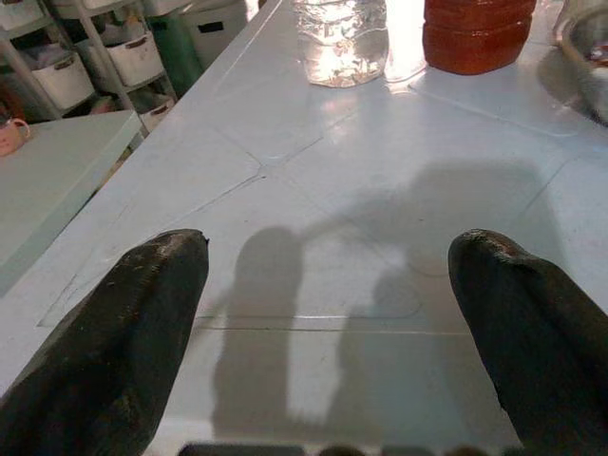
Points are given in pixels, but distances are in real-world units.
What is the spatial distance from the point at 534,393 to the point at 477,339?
2.0 cm

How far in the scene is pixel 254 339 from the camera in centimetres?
12.0

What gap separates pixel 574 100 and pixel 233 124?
19.4 cm

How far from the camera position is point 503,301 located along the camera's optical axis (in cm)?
7.6

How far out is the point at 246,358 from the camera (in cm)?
11.6

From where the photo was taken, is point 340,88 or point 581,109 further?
point 340,88

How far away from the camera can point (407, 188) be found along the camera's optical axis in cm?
16.3

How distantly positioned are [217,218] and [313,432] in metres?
0.100

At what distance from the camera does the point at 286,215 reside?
16.3 centimetres

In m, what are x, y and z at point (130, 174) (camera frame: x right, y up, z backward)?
(-0.100, 0.030, -0.213)

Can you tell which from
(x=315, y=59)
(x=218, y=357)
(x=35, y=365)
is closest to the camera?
(x=35, y=365)

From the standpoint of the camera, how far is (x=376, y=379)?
0.347 feet

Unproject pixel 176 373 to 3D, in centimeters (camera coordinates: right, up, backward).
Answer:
(-2.9, -3.2, -8.2)

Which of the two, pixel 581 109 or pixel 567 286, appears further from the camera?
pixel 581 109

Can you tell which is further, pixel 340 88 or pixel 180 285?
pixel 340 88

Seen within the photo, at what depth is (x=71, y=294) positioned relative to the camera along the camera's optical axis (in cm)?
15.1

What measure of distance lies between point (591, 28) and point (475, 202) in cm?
14.7

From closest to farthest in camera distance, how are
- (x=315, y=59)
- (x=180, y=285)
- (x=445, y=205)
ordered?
(x=180, y=285)
(x=445, y=205)
(x=315, y=59)

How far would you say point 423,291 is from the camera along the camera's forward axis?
123 millimetres

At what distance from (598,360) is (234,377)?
0.295ft

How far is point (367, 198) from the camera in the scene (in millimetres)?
163

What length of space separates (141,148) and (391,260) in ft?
0.592

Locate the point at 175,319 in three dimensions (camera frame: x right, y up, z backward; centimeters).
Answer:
(-2.8, -2.0, -8.0)
